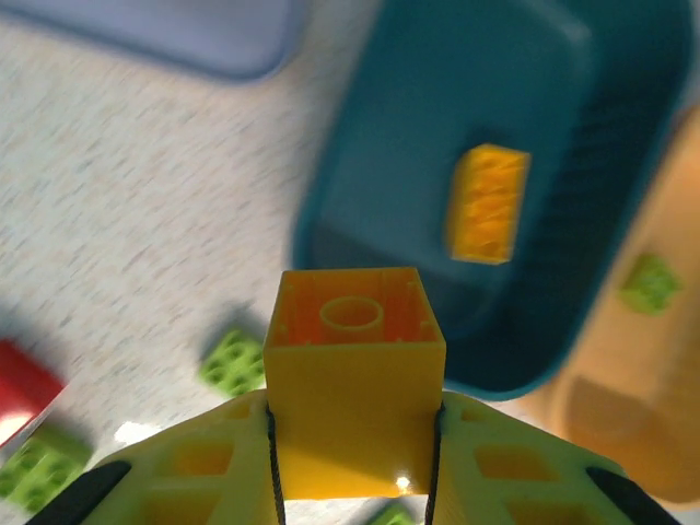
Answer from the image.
### Pushed sideways the long way to the frame's border, which border does the green brick seen at (651, 284) hit, left or right?
left

### The green brick seen at (651, 284) never gets reached by a sideways scan starting at the image centre if the scan goes which way, right or left?
left

### If one arm comes in from the left edge of the photo and another from the right, which arm is nearer to the lavender tray seen at (165, 33), right or left?
left

